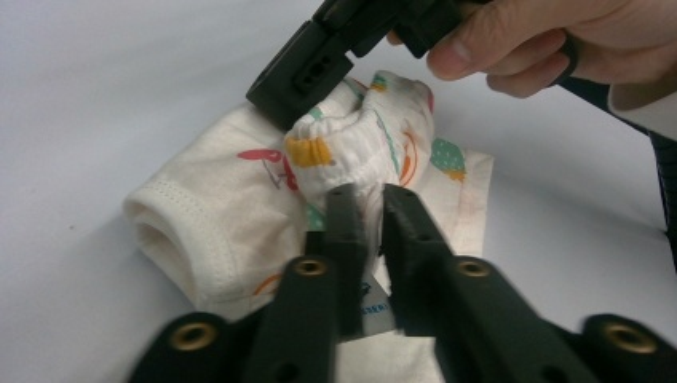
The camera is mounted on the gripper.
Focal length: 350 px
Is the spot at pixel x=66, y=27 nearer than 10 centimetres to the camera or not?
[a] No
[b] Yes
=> [a]
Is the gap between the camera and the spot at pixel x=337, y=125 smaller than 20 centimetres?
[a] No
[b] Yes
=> [b]
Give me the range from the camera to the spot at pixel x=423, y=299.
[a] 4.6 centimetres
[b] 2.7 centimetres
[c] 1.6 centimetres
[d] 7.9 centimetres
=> [d]
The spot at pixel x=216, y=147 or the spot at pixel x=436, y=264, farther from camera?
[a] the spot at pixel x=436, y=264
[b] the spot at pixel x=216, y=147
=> [b]
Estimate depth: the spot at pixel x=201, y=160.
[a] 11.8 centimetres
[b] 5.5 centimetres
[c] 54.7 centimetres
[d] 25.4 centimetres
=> [a]
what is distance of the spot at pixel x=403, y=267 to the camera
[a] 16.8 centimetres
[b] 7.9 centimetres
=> [b]
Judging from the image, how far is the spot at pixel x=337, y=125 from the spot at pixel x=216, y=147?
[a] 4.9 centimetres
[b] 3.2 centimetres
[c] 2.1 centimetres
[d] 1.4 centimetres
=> [a]
